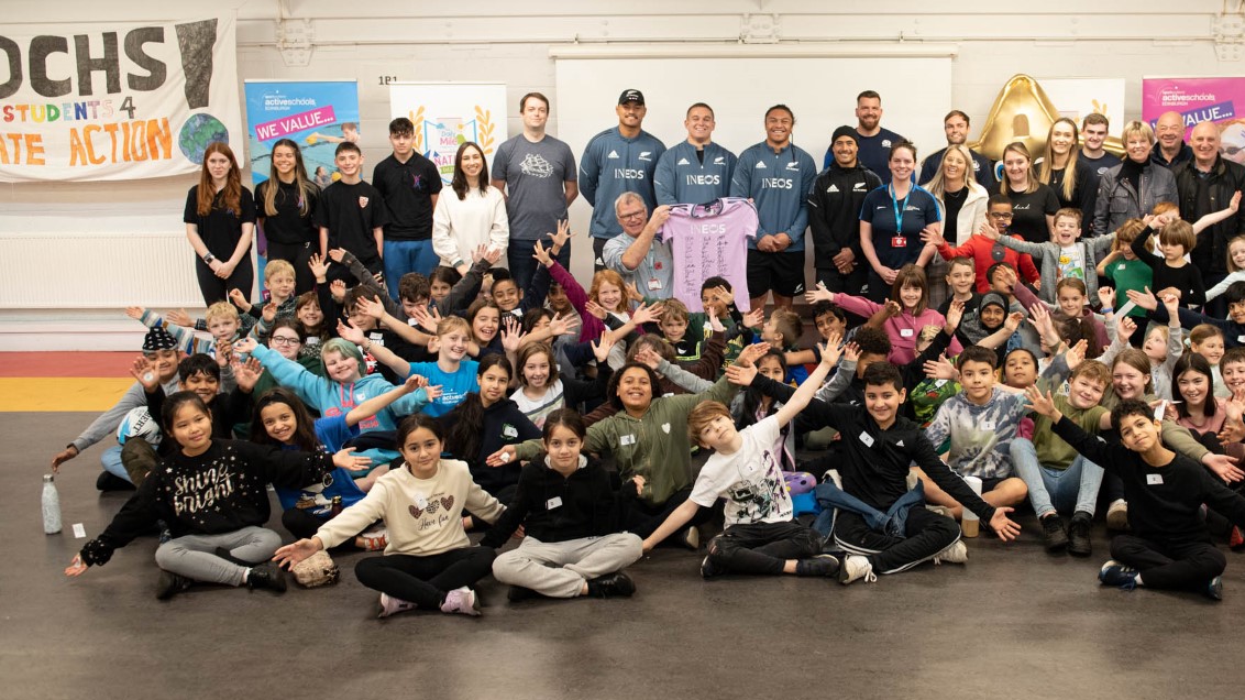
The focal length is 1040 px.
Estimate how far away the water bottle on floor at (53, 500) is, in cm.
536.7
